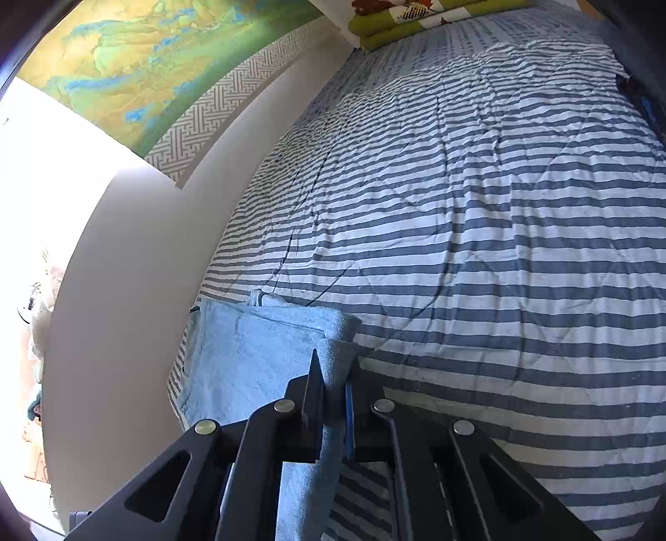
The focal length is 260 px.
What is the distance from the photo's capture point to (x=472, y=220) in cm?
20.4

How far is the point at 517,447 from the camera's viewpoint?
0.107 metres

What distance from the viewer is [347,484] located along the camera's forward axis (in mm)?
164

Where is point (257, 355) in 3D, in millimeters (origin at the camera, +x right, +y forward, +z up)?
(-78, 247, -74)

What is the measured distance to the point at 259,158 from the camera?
0.778 metres

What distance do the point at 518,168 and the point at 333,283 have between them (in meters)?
0.249

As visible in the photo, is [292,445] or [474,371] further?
[474,371]

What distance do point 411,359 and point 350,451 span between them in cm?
13.9

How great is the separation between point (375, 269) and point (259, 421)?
0.697 ft

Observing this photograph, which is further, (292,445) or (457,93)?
(457,93)

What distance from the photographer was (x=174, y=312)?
642mm

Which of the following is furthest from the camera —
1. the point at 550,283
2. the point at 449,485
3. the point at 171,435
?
the point at 171,435

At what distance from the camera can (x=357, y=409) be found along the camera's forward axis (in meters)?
0.080

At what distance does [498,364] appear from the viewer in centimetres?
14.5

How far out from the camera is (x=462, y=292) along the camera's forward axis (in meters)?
0.185

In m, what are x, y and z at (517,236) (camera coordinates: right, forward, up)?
(0.151, 0.167, 0.038)

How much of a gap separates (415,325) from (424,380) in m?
0.048
